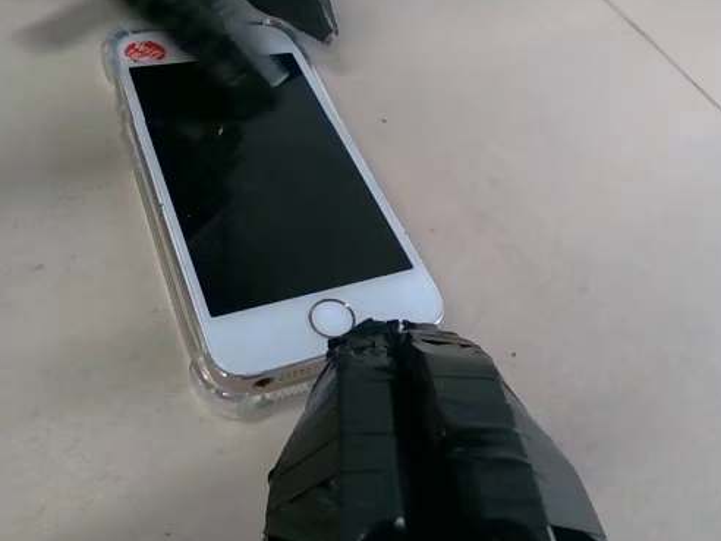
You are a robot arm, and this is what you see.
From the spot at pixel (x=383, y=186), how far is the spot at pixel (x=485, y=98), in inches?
2.3 inches
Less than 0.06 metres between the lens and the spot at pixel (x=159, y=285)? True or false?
False
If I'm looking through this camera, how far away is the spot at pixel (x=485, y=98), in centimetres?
19.9 centimetres
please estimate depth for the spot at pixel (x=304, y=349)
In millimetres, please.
124 millimetres
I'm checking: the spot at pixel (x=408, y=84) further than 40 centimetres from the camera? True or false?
False
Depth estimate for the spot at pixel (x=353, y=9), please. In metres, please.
0.205 metres
